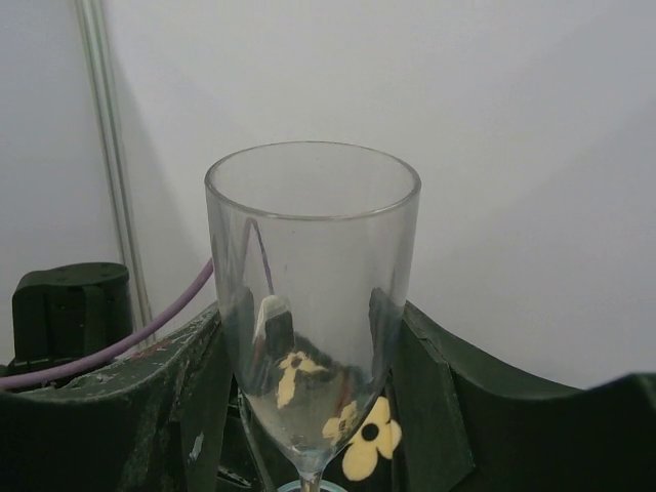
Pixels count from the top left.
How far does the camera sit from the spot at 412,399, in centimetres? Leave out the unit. 10.9
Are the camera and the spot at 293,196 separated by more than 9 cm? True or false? True.
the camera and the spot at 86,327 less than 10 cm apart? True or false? False.
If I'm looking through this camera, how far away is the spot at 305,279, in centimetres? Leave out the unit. 9.6
